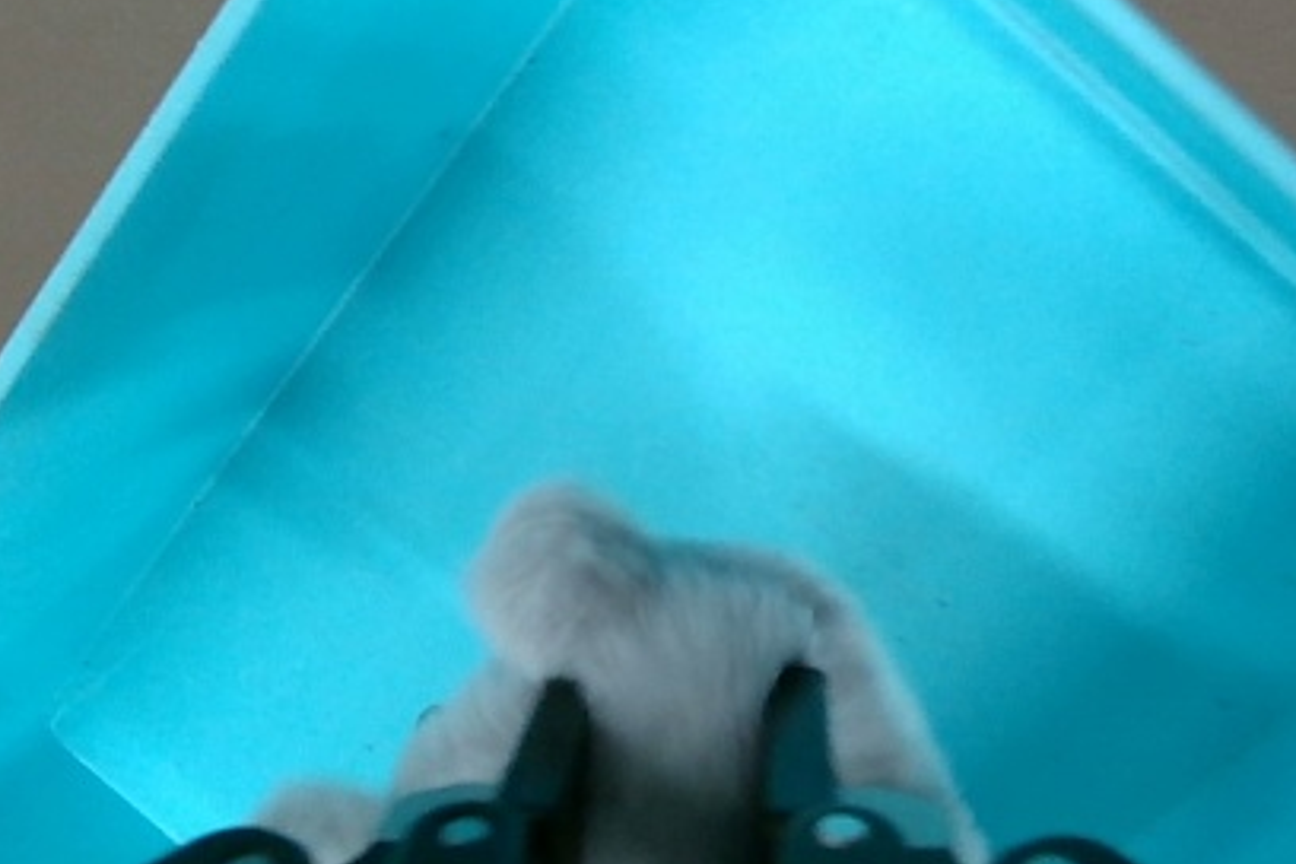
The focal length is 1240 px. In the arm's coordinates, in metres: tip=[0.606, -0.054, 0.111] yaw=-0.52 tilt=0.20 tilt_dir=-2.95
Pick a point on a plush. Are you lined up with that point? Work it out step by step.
Plush: at (655, 655)
Spot straight below the gripper: (682, 784)
Error right in the image ≈ -0.002 m
Error up in the image ≈ 0.020 m
Image right, in the arm's axes = (cos(yaw), sin(yaw)) = (cos(-0.52), sin(-0.52)) = (0.868, -0.497)
Image up, in the arm's axes = (-sin(yaw), cos(yaw)) = (0.497, 0.868)
Move = error right × image right + error up × image up = -0.002 × (0.868, -0.497) + 0.020 × (0.497, 0.868) = (0.008, 0.018) m
Target = tip + move = (0.606, -0.054) + (0.008, 0.018) = (0.614, -0.036) m
Length of the move = √(0.008² + 0.018²) = 0.01970 m
Lined up (within 0.02 m)? 0.01970 < 0.02, so yes
